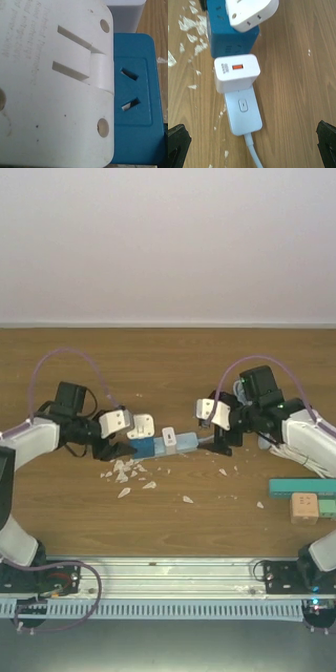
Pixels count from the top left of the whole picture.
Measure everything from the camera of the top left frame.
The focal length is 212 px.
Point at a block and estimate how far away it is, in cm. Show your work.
Position in the image: (133, 93)
Edge pixels: (137, 164), (140, 33)
Span in pixels = sqrt((140 - 137)^2 + (164 - 33)^2) = 131 px
True span ≈ 5.7 cm
Depth = focal length * true span / span in pixels = 212 * 5.7 / 131 = 9.2 cm
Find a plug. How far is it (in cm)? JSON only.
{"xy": [21, 66], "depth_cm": 5.5}
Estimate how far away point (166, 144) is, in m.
0.081
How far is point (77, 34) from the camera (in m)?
0.073
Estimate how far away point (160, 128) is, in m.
0.081
